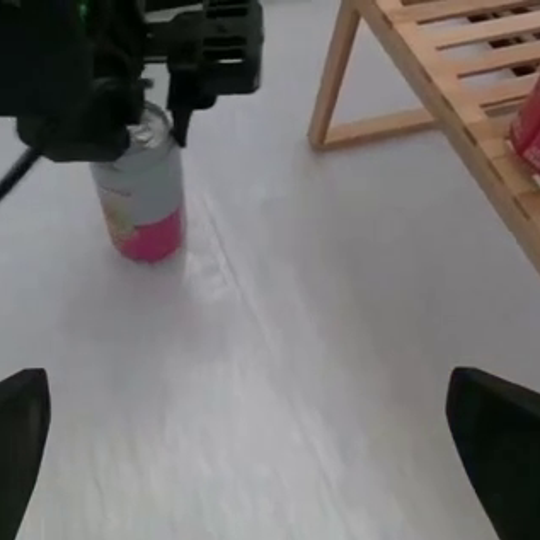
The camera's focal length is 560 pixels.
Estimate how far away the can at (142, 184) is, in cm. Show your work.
Real size ≈ 5.9 cm
Edge pixels: (100, 196), (180, 174)
Size in pixels = √((180 − 100)² + (196 − 174)²) = 83 px
Depth = focal length × real size ÷ size in pixels = 560 × 5.9 ÷ 83 = 39.8 cm
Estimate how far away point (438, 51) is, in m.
0.345
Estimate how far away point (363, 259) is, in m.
0.470
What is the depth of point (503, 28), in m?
0.351
